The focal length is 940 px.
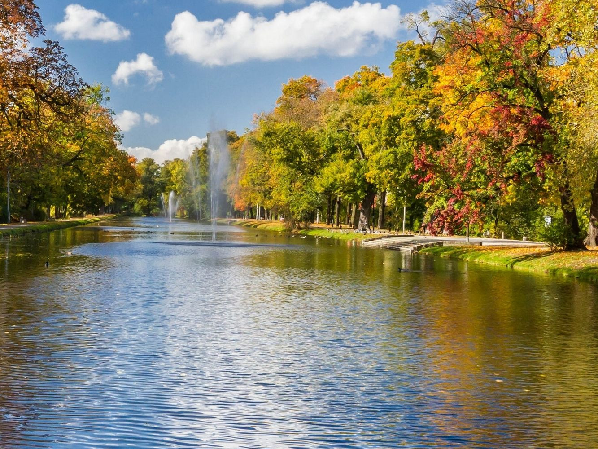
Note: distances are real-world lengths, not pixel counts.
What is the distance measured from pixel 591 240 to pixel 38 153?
26573 millimetres

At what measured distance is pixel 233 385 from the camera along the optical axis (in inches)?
509

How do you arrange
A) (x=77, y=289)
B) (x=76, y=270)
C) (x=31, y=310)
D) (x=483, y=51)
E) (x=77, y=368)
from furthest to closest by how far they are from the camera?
1. (x=483, y=51)
2. (x=76, y=270)
3. (x=77, y=289)
4. (x=31, y=310)
5. (x=77, y=368)

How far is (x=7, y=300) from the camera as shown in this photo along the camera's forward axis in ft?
72.0

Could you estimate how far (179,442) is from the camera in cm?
988

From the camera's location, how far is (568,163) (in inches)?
1474

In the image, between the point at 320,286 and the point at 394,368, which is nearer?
the point at 394,368

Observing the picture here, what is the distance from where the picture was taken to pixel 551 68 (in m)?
38.1

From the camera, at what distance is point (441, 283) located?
1241 inches

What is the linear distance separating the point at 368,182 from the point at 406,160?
968cm

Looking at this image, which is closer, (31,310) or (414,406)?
(414,406)

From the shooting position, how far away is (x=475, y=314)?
2238 centimetres

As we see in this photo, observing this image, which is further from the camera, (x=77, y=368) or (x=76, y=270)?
(x=76, y=270)

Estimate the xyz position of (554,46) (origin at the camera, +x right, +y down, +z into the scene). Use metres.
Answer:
(10.10, -7.17, 38.14)

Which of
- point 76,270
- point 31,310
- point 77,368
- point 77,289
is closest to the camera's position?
point 77,368

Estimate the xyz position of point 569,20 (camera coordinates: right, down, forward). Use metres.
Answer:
(9.12, -6.98, 32.49)

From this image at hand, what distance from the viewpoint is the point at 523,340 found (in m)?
18.3

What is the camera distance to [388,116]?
5969cm

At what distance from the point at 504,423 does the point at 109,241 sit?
51.6 m

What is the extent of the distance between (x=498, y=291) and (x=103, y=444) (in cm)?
2079

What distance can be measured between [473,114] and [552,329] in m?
20.8

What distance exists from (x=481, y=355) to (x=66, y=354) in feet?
22.3

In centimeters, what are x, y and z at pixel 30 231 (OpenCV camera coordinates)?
(-2067, 55, 7080)
